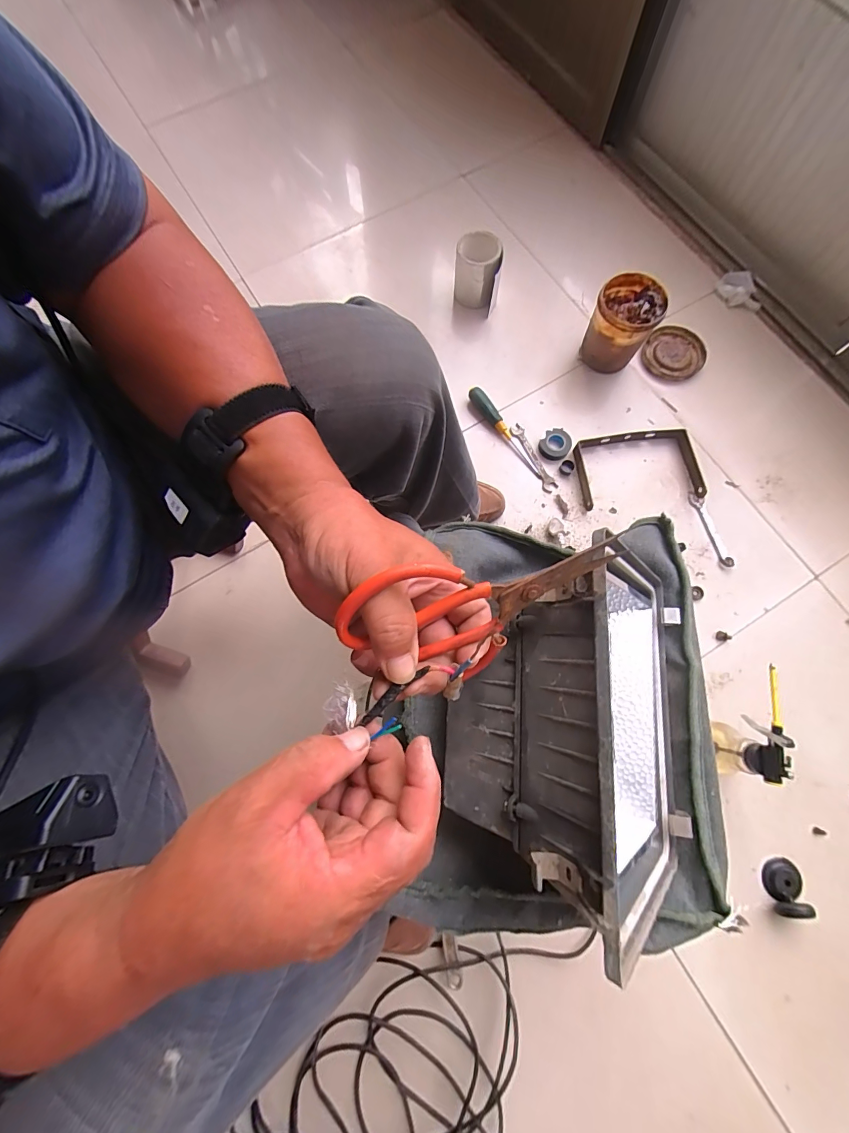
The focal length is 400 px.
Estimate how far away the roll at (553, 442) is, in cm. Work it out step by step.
Edges: (537, 445), (572, 445)
Real size across the line of sight ≈ 7.0 cm
Size in pixels = 572 − 537 = 35 px
Depth = focal length × real size ÷ size in pixels = 400 × 7.0 ÷ 35 = 80.0 cm
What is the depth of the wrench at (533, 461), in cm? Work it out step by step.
Edges: (512, 425), (554, 491)
Real size across the line of sight ≈ 15.7 cm
Size in pixels = √((554 − 512)² + (491 − 425)²) = 78 px
Depth = focal length × real size ÷ size in pixels = 400 × 15.7 ÷ 78 = 80.5 cm
